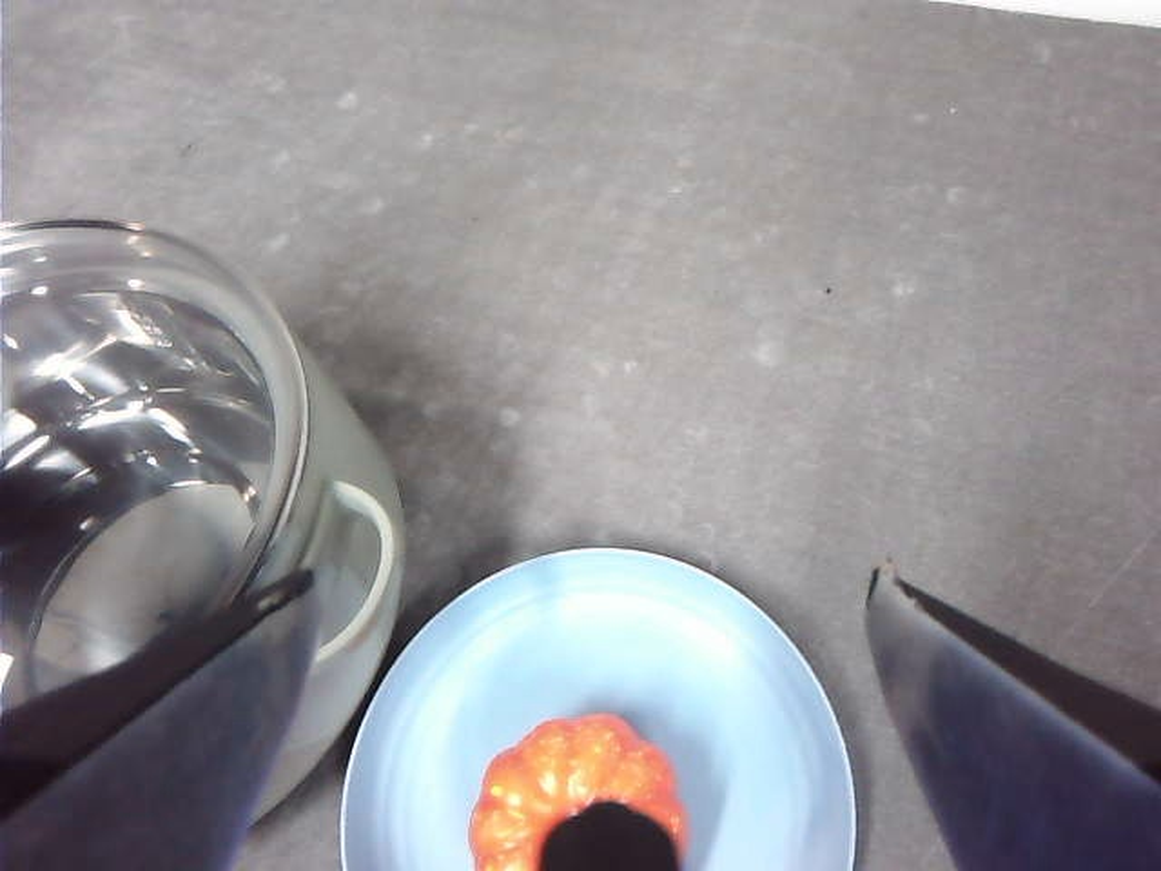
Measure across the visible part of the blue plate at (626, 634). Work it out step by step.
Actual size ≈ 19.1 cm
Edges: (369, 710), (831, 710)
Size in the image = 831 − 369 = 462 px
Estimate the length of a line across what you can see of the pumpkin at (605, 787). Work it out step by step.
Actual size ≈ 7.2 cm
Edges: (478, 802), (675, 779)
Size in the image = √((675 − 478)² + (802 − 779)²) = 198 px
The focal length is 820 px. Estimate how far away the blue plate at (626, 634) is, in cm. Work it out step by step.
Distance from the camera = focal length × actual size / size in the image = 820 × 19.1 / 462 = 33.9 cm
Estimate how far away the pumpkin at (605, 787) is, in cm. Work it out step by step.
Distance from the camera = focal length × actual size / size in the image = 820 × 7.2 / 198 = 29.8 cm
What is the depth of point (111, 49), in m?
0.66
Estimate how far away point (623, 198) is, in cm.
52.0
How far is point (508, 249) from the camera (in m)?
0.51
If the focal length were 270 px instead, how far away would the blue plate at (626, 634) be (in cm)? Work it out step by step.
Distance from the camera = focal length × actual size / size in the image = 270 × 19.1 / 462 = 11.2 cm
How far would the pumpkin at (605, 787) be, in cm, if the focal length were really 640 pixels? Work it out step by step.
Distance from the camera = focal length × actual size / size in the image = 640 × 7.2 / 198 = 23.3 cm
